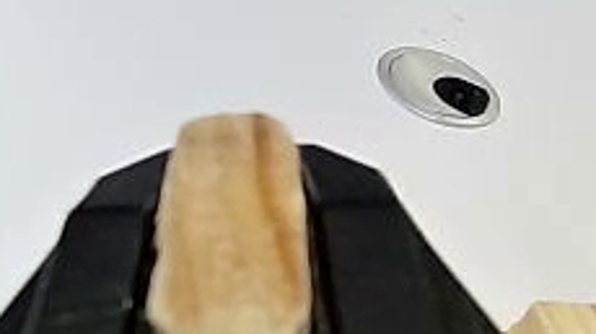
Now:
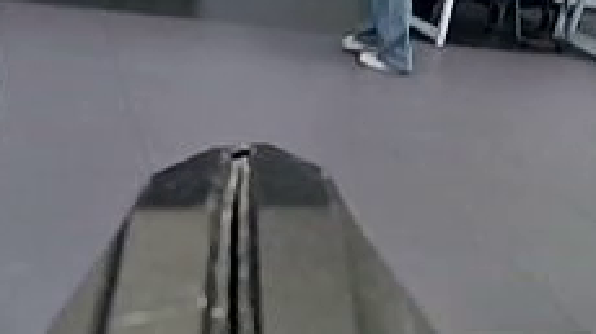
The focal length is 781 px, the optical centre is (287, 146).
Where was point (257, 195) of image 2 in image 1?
on the gripper
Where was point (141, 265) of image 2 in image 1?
on the gripper
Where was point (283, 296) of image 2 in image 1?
on the gripper
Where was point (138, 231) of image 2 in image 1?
on the gripper
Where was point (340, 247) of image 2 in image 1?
on the gripper
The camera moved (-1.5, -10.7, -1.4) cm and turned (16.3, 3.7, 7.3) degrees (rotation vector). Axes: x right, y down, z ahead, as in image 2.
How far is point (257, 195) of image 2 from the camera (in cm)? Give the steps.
Same point in image 1: it moves with the camera, so can't triangulate
Depth by eye ≈ 7.8 cm
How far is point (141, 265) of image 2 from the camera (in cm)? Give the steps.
Same point in image 1: it moves with the camera, so can't triangulate
Depth by eye ≈ 6.9 cm
